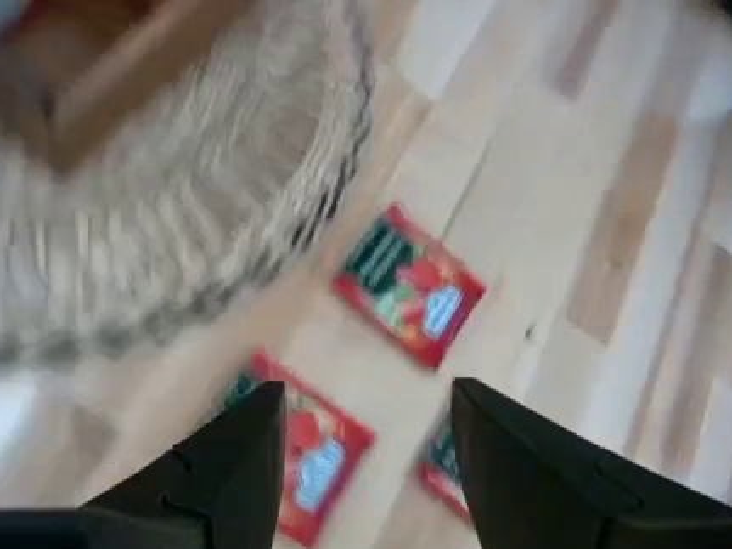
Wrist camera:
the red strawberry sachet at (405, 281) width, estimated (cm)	7.3
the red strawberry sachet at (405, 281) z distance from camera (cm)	30.3
